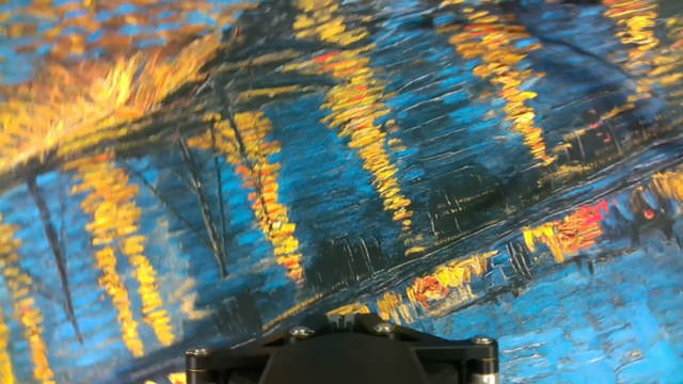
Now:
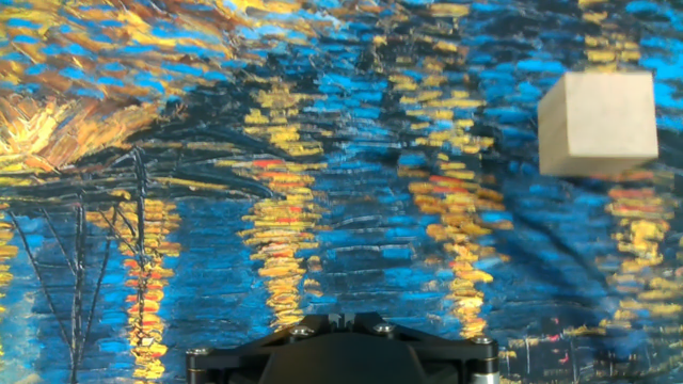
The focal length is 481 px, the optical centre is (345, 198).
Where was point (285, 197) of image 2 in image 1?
[350, 81]
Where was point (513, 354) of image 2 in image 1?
[569, 145]
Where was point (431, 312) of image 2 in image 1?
[496, 134]
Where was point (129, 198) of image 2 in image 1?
[220, 118]
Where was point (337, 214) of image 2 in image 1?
[397, 82]
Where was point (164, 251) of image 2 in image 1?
[266, 151]
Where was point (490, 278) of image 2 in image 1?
[534, 95]
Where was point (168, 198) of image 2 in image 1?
[254, 108]
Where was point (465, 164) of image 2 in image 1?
[487, 11]
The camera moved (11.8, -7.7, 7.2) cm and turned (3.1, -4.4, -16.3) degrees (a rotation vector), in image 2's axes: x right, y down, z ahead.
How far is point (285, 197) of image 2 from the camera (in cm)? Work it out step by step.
Same point in image 1: (350, 81)
Lens distortion: small
Corrected for the turn = (350, 81) rotated by (-3.1, 4.4, 16.3) degrees = (415, 119)
Shift in x = 415 - 285 = 130 px
Pixels from centre = 415 - 345 = 70 px
Depth = (focal length * move right - pixels from centre * move ahead) / shift = (481 * 11.8 - 70 * 7.2) / 130 = (5675.8 - 504) / 130 = 5171.8 / 130 = 39.8 cm
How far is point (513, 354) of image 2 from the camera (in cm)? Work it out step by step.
Same point in image 1: (569, 145)
Lens distortion: small
Corrected for the turn = (569, 145) rotated by (-3.1, 4.4, 16.3) degrees = (618, 242)
Shift in y = 242 - 354 = -112 px
Pixels from centre = 242 - 198 = 44 px
Depth = (focal length * move down - pixels from centre * move ahead) / shift = (481 * (-7.7) - 44 * 7.2) / (-112) = (-3703.7 - 316.8) / (-112) = -4020.5 / (-112) = 35.9 cm
